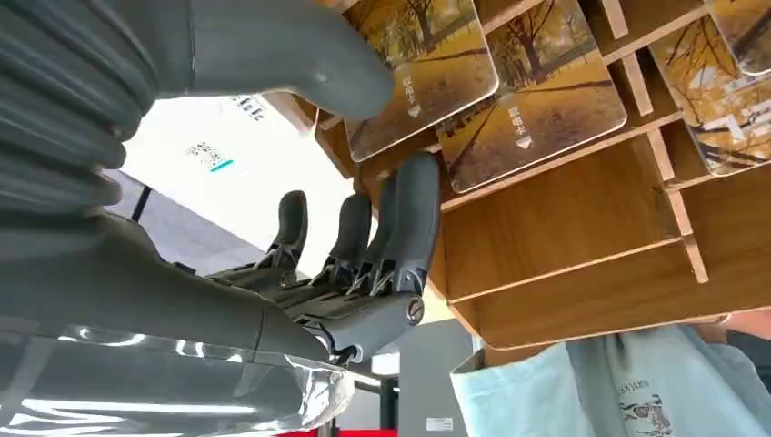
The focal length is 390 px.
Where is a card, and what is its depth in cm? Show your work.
Position in the image: (555, 106)
Opposite edges: (437, 127), (600, 56)
Size in the image = √((600 − 437)² + (127 − 56)²) = 178 px
Real size ≈ 5.4 cm
Distance from the camera = focal length × real size ÷ size in the image = 390 × 5.4 ÷ 178 = 11.8 cm
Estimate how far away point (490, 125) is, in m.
0.13
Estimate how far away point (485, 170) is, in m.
0.13
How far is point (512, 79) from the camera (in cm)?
12.7
